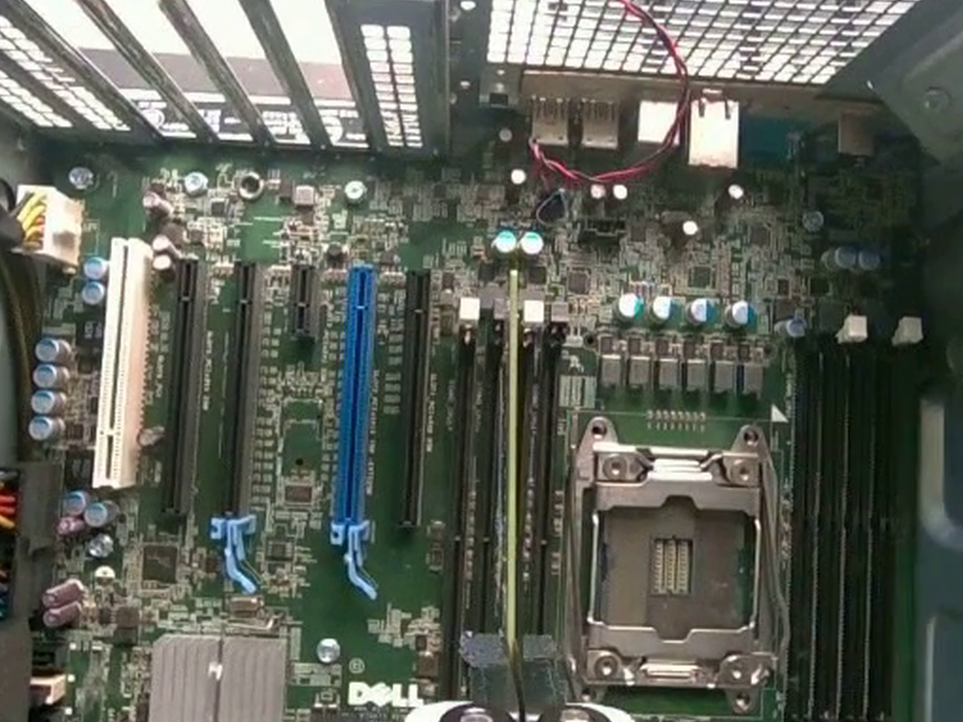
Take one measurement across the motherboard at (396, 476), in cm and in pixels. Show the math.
True size ≈ 26.3 cm
Edge pixels: (66, 487), (795, 463)
Size in the image = √((795 - 66)² + (487 - 463)²) = 729 px
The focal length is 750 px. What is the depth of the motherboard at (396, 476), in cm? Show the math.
Depth = focal length × true size / size in the image = 750 × 26.3 / 729 = 27.1 cm
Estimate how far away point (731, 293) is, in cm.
27.6
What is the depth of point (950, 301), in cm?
26.1
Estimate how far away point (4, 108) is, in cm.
24.2
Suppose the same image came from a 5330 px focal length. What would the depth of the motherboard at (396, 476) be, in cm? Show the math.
Depth = focal length × true size / size in the image = 5330 × 26.3 / 729 = 192.3 cm
